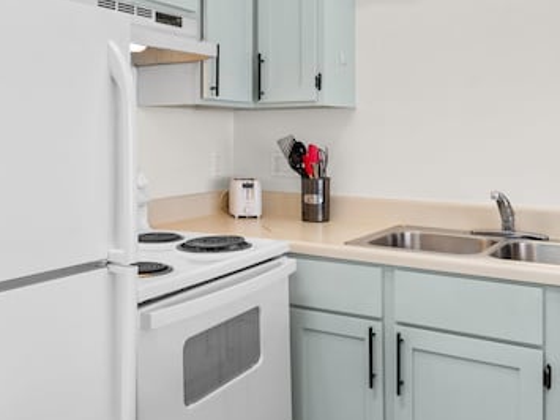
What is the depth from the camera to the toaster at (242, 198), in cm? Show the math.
Edge pixels: (244, 178), (244, 218)
Physical size parallel to the image plane ≈ 17.3 cm
Size in pixels = 218 - 178 = 40 px
Focal length ≈ 650 px
Depth = focal length * physical size / size in pixels = 650 * 17.3 / 40 = 281.1 cm
